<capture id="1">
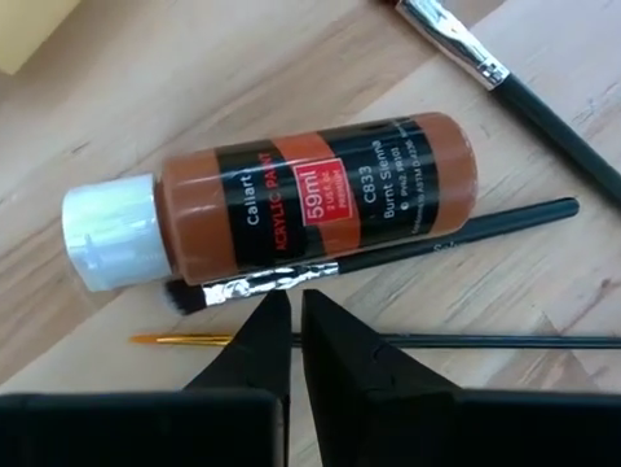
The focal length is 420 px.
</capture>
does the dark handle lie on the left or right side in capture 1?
Right.
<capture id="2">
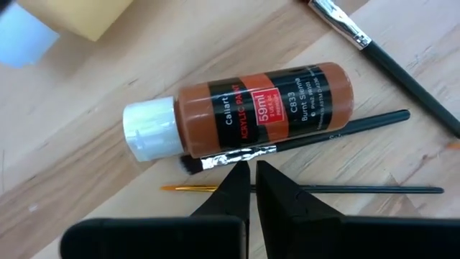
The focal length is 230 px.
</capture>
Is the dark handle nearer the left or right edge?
Right.
